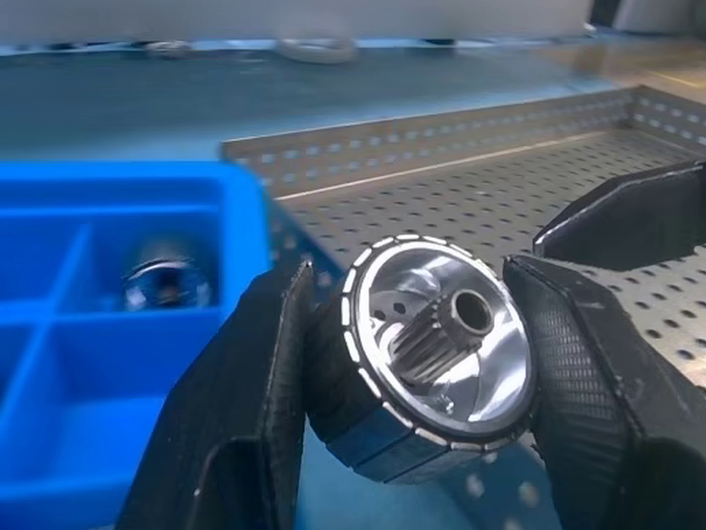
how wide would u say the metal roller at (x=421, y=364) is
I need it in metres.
Approx. 0.036 meters.
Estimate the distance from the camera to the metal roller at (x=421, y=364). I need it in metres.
Approx. 0.082 meters.
